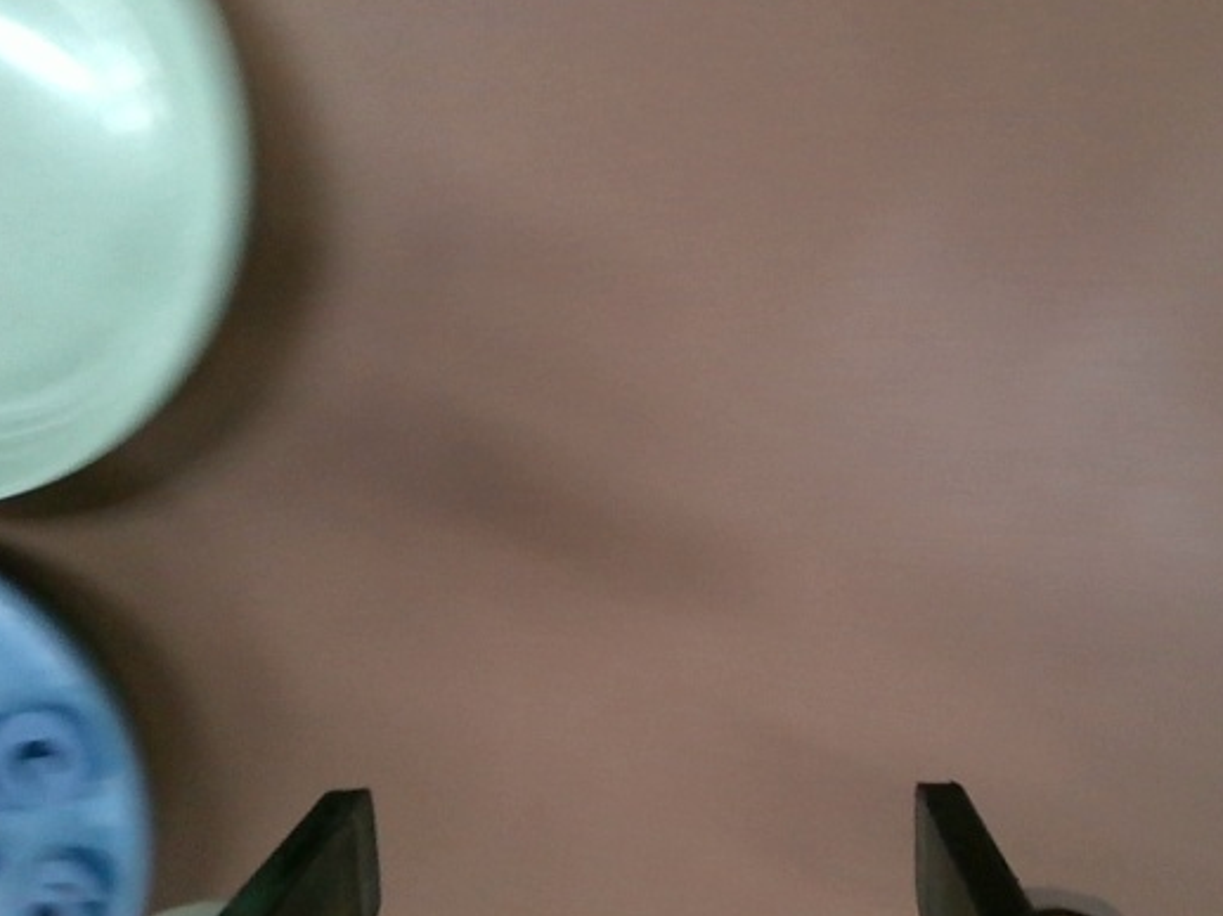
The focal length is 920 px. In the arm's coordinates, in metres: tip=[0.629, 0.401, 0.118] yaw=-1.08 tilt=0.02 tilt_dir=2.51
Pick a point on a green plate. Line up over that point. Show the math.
Green plate: pixel (65, 202)
Where the gripper would land: (676, 612)
Error right in the picture ≈ -0.171 m
Error up in the picture ≈ 0.123 m
Picture right, in the arm's axes = (cos(yaw), sin(yaw)) = (cos(-1.08), sin(-1.08)) = (0.471, -0.882)
Picture up, in the arm's axes = (-sin(yaw), cos(yaw)) = (0.882, 0.471)
Move = error right × picture right + error up × picture up = -0.171 × (0.471, -0.882) + 0.123 × (0.882, 0.471) = (0.028, 0.209) m
Target = tip + move = (0.629, 0.401) + (0.028, 0.209) = (0.657, 0.610) m
Distance to move = √(0.028² + 0.209²) = 0.211 m
Already lined up (within 0.02 m)? 0.211 ≥ 0.02, so no
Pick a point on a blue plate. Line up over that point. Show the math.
Blue plate: pixel (41, 652)
Where the gripper would land: (676, 612)
Error right in the picture ≈ -0.194 m
Error up in the picture ≈ -0.009 m
Picture right, in the arm's axes = (cos(yaw), sin(yaw)) = (cos(-1.08), sin(-1.08)) = (0.471, -0.882)
Picture up, in the arm's axes = (-sin(yaw), cos(yaw)) = (0.882, 0.471)
Move = error right × picture right + error up × picture up = -0.194 × (0.471, -0.882) + (-0.009) × (0.882, 0.471) = (-0.099, 0.167) m
Target = tip + move = (0.629, 0.401) + (-0.099, 0.167) = (0.530, 0.568) m
Distance to move = √((-0.099)² + 0.167²) = 0.194 m
Already lined up (within 0.02 m)? 0.194 ≥ 0.02, so no
